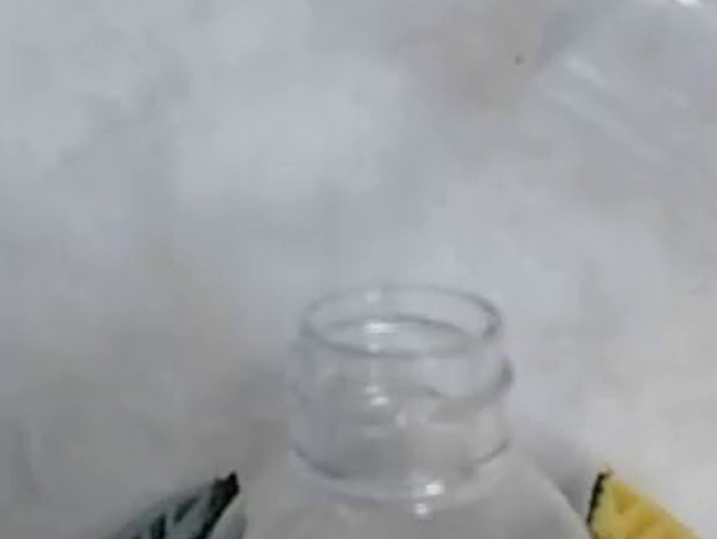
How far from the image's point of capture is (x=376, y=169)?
123mm

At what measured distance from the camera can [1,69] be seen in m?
0.12

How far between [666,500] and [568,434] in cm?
1.6

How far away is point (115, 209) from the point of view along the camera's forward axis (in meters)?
0.12

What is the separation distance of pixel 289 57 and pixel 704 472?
0.234 feet

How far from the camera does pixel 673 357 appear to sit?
0.13m

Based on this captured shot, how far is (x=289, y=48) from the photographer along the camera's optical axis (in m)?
0.12

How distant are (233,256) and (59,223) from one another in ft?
0.07

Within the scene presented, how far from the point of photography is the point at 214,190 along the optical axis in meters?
0.12

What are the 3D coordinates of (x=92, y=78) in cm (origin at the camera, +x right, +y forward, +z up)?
(-3.0, 12.1, 2.1)

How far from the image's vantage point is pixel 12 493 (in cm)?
13.4

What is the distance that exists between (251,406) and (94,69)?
0.143ft

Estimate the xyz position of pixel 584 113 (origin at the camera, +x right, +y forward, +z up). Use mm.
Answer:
(25, 121, 17)

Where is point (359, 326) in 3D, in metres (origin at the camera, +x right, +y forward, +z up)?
(0.000, 0.126, -0.007)

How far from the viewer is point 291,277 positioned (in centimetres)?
12.6

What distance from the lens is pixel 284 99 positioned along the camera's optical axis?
0.12 meters
